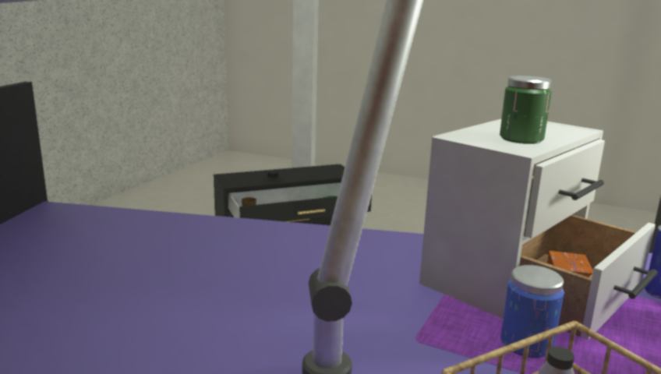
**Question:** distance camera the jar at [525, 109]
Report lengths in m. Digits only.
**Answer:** 0.945

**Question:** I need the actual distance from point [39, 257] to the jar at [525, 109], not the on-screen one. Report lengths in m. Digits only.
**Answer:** 0.973

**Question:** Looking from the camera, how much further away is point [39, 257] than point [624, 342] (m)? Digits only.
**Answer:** 0.229

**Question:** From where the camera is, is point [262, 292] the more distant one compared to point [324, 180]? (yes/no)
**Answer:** No.

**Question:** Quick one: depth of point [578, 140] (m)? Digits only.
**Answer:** 1.010

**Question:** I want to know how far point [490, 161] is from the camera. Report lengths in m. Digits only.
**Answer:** 0.926

